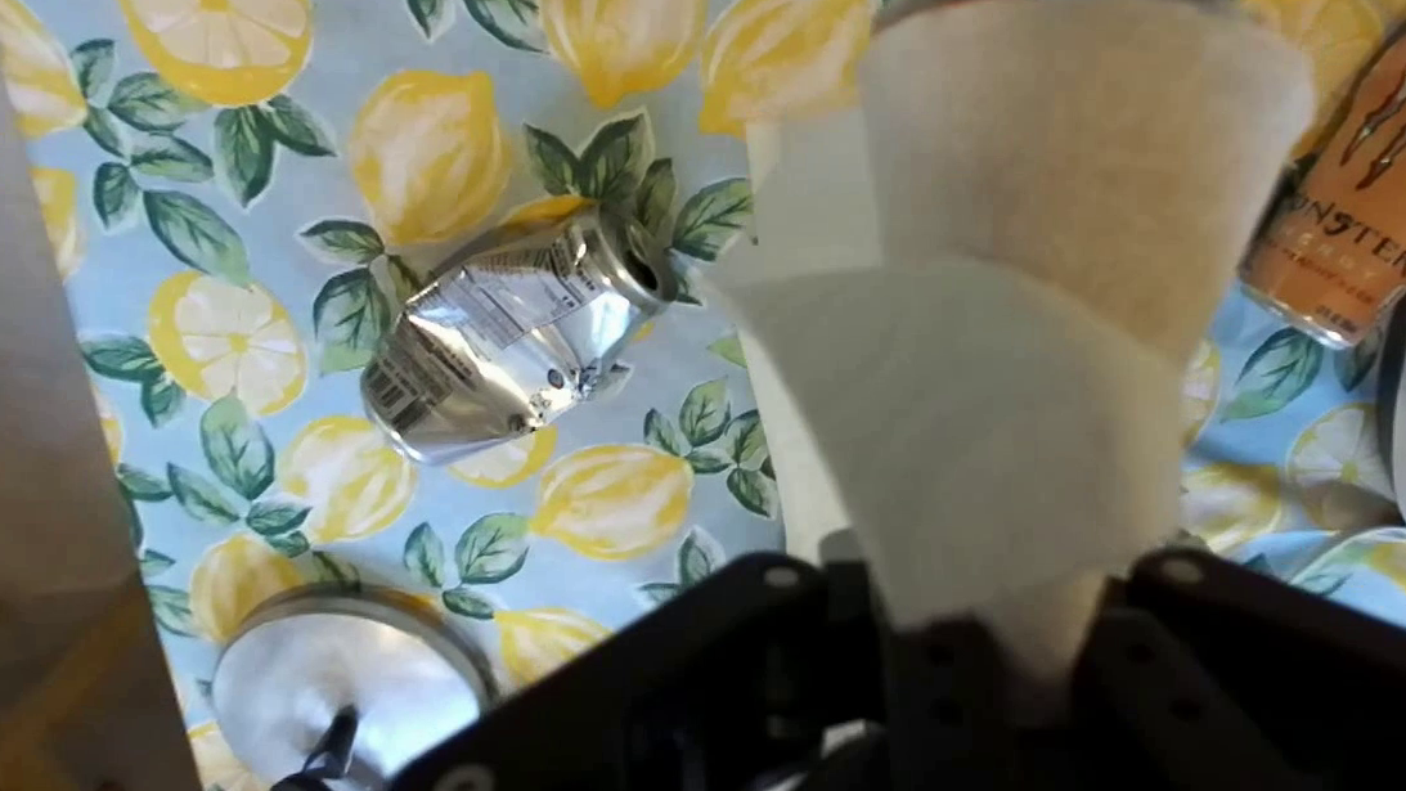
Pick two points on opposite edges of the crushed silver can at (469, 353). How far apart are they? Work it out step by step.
True size ~ 15.1 cm
Edge pixels: (366, 409), (660, 252)
Apparent size = sqrt((660 - 366)**2 + (409 - 252)**2) = 333 px
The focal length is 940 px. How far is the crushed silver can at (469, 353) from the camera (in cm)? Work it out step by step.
Depth = focal length * true size / apparent size = 940 * 15.1 / 333 = 42.6 cm
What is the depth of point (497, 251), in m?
0.417
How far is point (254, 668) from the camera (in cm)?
52.4
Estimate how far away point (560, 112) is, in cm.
41.7
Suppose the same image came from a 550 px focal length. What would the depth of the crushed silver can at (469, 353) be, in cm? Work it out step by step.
Depth = focal length * true size / apparent size = 550 * 15.1 / 333 = 24.9 cm
